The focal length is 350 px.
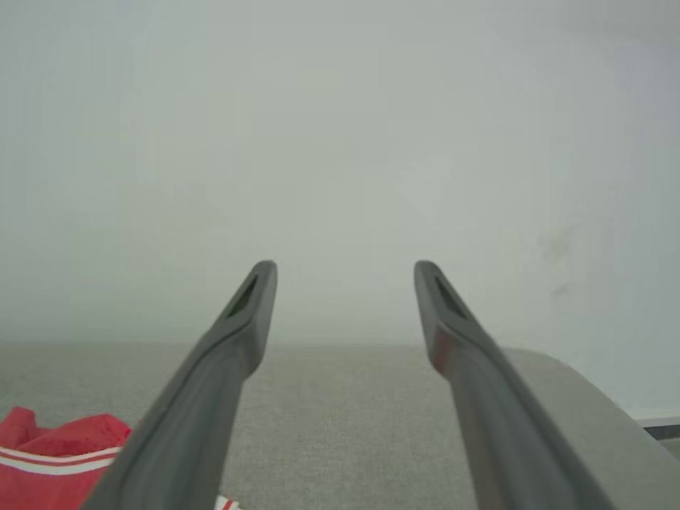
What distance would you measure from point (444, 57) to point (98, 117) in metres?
0.55

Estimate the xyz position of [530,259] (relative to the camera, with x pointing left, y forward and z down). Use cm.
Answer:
(-34.0, 61.3, 0.8)

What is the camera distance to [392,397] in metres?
0.37

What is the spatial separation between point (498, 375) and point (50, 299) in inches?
30.83

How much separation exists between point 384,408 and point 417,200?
0.35 m

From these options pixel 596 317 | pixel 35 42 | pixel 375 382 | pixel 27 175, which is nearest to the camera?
pixel 375 382

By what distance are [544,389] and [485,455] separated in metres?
0.41

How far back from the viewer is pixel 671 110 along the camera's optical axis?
55.4 cm

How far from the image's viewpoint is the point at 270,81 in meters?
0.53

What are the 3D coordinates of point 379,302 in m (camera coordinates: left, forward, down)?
(-0.071, 0.625, 0.085)

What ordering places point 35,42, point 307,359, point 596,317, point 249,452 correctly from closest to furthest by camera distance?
1. point 249,452
2. point 307,359
3. point 35,42
4. point 596,317

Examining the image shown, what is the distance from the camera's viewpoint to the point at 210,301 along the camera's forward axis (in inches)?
24.35

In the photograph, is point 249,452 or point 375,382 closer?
point 249,452

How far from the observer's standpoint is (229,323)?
8.1 centimetres

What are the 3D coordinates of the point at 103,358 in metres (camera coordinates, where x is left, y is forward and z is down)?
(0.298, 0.430, 0.130)

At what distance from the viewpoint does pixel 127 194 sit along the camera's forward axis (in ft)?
1.86

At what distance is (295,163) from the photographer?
55.9 cm

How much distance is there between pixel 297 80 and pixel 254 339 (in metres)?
0.53

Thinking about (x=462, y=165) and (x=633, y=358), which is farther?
(x=633, y=358)

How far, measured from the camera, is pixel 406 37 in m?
0.52

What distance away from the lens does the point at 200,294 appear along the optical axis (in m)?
0.61

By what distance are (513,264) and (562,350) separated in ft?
0.70

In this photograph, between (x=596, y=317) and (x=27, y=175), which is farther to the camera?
(x=596, y=317)
